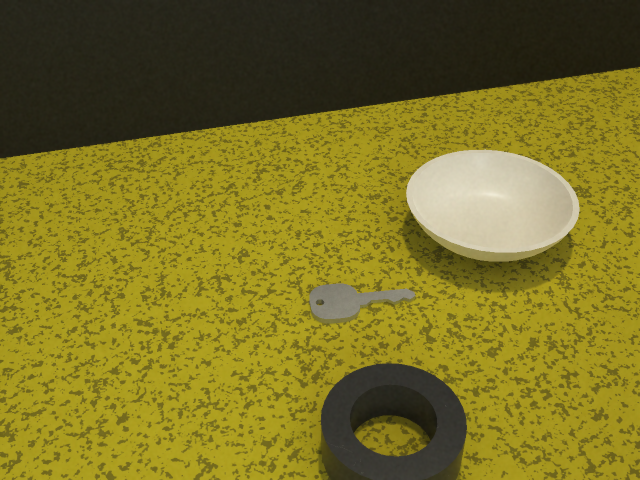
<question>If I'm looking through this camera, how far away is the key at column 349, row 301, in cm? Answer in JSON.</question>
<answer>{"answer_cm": 35.3}</answer>
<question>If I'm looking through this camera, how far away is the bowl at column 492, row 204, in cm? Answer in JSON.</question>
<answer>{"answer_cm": 40.5}</answer>
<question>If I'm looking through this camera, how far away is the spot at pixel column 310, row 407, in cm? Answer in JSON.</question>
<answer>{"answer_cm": 31.2}</answer>
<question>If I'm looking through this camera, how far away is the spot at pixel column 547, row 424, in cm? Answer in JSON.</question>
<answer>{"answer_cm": 30.4}</answer>
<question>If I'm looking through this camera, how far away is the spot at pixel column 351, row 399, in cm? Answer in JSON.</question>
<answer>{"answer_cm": 29.1}</answer>
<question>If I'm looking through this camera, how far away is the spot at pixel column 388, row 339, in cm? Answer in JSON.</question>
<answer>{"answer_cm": 33.9}</answer>
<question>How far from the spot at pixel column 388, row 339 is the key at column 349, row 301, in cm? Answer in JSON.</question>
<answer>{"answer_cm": 2.7}</answer>
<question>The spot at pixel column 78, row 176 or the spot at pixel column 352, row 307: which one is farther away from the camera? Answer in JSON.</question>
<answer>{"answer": "spot at pixel column 78, row 176"}</answer>
